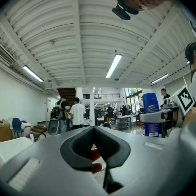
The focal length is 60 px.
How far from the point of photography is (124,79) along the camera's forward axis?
318.1cm

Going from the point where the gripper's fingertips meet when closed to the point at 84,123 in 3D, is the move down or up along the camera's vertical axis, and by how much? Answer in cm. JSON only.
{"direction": "down", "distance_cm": 105.7}

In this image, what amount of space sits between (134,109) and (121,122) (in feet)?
8.92

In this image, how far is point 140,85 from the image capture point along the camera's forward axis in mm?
3697

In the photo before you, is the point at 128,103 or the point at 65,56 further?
the point at 128,103

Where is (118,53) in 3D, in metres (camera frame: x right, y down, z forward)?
(0.663, -1.427, 1.534)

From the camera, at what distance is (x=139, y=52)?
137.3 centimetres

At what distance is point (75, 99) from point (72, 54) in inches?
59.10

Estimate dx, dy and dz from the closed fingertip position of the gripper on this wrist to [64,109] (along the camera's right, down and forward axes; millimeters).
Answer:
(-968, 274, 1415)

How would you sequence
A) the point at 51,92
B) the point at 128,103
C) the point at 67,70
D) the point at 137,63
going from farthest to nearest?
the point at 128,103 > the point at 51,92 > the point at 67,70 > the point at 137,63

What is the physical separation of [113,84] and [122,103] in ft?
7.07

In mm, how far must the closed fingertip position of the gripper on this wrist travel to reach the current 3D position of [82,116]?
1877

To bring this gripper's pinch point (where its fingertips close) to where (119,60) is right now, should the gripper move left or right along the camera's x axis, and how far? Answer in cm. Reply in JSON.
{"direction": "right", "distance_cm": 62.8}

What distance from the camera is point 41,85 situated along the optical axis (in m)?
2.81

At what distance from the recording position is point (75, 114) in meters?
1.72

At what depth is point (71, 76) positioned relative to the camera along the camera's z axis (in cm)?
227.8

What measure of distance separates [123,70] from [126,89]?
2863 millimetres

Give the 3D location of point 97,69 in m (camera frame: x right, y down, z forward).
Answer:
(0.001, -1.227, 2.290)

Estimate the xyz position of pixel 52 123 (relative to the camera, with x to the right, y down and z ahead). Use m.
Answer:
(-1.296, 0.752, 1.293)

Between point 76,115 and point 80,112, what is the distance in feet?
0.46

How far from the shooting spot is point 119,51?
4.779ft

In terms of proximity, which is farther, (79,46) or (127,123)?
(127,123)

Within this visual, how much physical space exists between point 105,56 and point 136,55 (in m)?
1.12

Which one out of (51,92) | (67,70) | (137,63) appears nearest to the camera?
(137,63)

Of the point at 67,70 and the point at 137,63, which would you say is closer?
the point at 137,63

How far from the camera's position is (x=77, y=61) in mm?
1775

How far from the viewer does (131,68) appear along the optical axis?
2.05 metres
